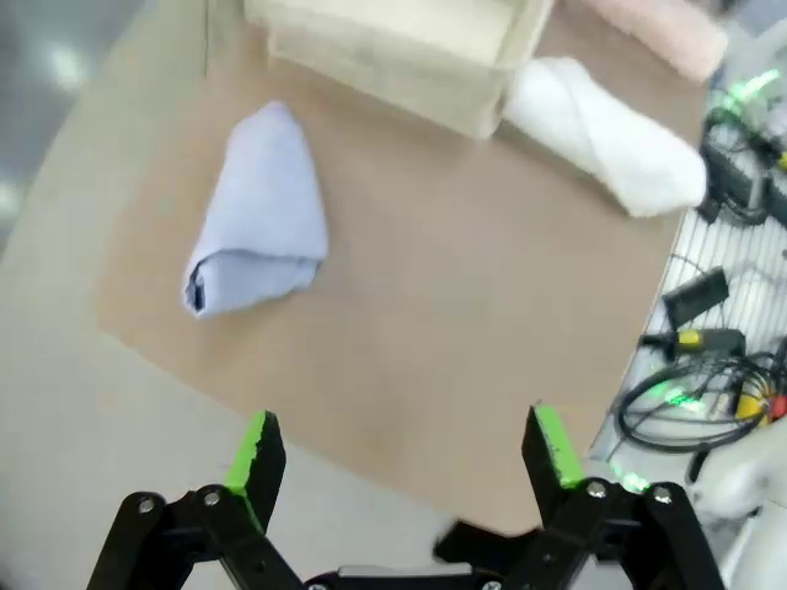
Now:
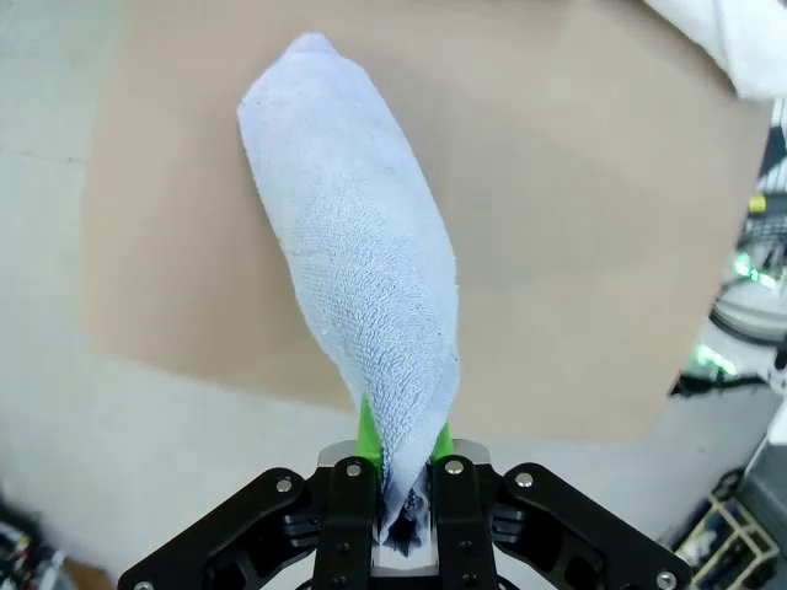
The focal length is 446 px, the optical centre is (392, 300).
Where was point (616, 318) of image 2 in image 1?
[500, 398]
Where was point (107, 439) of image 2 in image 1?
[74, 486]
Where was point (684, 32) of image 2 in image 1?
[576, 163]
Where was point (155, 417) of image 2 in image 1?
[124, 481]
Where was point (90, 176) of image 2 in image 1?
[134, 202]
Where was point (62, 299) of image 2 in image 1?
[75, 346]
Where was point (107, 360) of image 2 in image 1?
[97, 414]
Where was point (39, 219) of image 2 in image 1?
[78, 270]
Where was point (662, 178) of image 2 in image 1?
[547, 281]
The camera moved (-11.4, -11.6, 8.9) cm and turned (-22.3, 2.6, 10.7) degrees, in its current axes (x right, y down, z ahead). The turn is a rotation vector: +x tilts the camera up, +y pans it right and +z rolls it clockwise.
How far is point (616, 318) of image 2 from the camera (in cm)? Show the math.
Match in image 1: (500, 398)
Lens distortion: too large to triangulate
Estimated depth ≈ 38.0 cm
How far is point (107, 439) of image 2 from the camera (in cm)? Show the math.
Match in image 1: (74, 486)
Lens distortion: too large to triangulate
Estimated depth ≈ 133.9 cm
